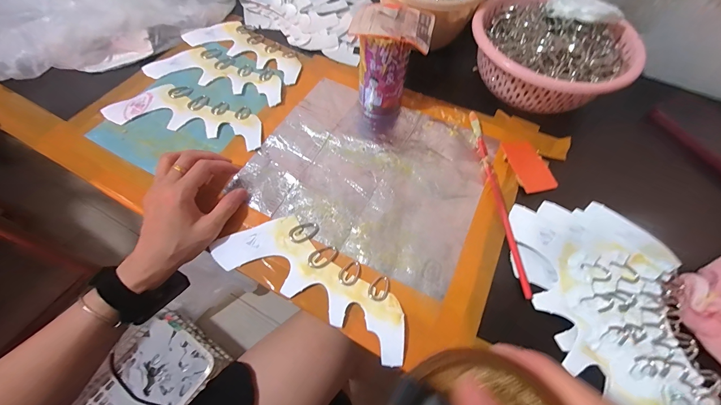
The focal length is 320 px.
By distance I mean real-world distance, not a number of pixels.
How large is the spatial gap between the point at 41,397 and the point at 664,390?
56.1cm

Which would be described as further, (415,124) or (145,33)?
(145,33)

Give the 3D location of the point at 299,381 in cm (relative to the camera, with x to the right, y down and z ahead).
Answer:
(-7.8, 23.1, 40.8)

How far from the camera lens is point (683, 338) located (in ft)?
1.013

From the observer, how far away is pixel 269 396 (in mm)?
399

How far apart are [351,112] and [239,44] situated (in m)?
0.241

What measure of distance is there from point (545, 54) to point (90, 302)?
597mm

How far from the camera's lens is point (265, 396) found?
399 millimetres

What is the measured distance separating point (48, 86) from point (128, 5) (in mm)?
175

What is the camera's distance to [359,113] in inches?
18.33

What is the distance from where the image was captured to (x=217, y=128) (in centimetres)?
43.6

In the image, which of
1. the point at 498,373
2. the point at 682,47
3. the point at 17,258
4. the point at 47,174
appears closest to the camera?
the point at 498,373

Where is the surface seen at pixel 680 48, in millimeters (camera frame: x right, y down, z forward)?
(486, -234, 481)

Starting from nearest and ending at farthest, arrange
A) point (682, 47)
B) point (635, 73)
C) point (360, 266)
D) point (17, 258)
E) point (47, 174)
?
point (360, 266) < point (635, 73) < point (682, 47) < point (17, 258) < point (47, 174)

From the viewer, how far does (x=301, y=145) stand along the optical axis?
0.430m

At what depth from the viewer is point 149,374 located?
2.797ft

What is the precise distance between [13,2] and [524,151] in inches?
31.73

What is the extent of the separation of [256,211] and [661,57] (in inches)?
25.88

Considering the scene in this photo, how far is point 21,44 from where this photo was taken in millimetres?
437

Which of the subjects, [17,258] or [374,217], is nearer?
[374,217]

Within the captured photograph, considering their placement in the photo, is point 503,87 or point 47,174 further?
point 47,174

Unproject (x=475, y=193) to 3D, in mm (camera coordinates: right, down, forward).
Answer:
(145, -11, 399)

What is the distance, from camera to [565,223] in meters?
0.364
